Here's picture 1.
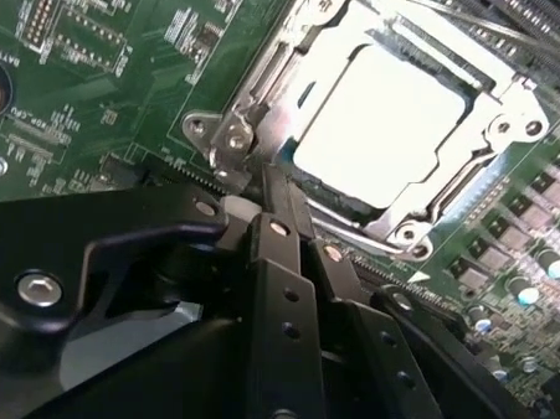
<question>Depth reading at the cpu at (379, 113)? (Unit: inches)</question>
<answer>6.1</answer>
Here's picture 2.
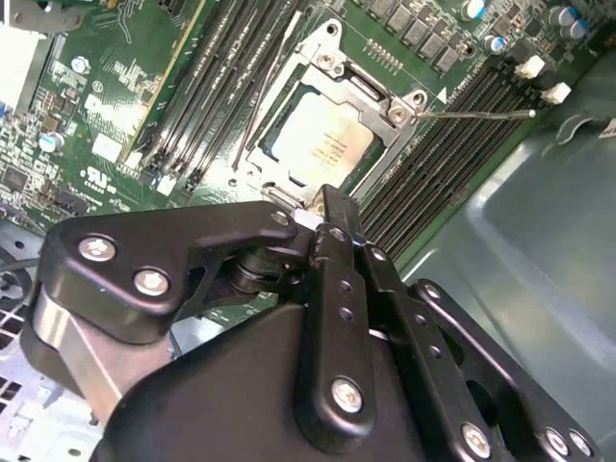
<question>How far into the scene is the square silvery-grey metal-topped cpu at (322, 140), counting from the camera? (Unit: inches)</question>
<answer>7.9</answer>
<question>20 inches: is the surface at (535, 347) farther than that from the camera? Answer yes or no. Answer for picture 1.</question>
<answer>No</answer>
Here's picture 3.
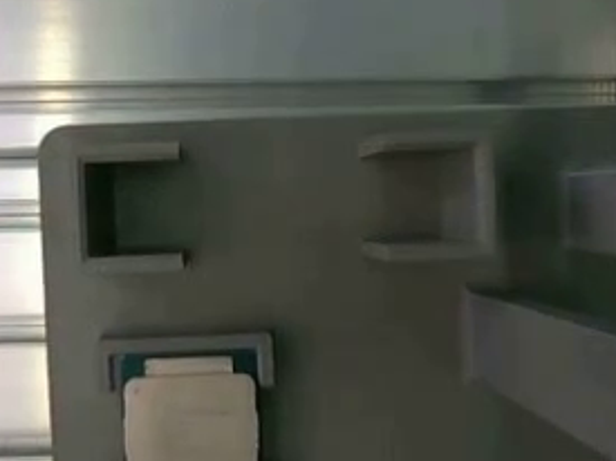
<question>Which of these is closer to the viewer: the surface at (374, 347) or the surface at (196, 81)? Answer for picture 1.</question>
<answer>surface at (374, 347)</answer>
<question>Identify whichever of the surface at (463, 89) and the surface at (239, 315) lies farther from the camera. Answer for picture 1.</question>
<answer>surface at (463, 89)</answer>
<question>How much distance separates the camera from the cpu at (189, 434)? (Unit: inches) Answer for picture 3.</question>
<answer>11.2</answer>
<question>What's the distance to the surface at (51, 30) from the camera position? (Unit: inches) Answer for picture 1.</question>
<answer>5.6</answer>
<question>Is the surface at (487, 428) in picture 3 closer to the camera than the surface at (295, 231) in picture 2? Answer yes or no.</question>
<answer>No</answer>
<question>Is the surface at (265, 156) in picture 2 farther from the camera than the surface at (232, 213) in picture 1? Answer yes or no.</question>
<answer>Yes</answer>
